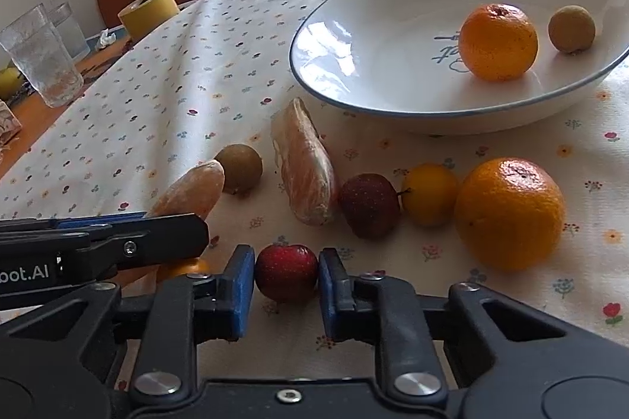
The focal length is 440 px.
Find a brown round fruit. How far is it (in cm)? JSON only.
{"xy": [242, 167], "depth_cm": 22.5}
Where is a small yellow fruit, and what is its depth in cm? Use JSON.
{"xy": [429, 194], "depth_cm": 16.1}
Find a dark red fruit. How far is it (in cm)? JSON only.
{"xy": [370, 204], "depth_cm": 16.7}
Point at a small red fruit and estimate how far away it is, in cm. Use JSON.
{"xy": [286, 269], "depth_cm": 13.2}
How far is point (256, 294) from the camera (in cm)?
17.5
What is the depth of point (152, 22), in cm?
55.3
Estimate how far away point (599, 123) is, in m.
0.169
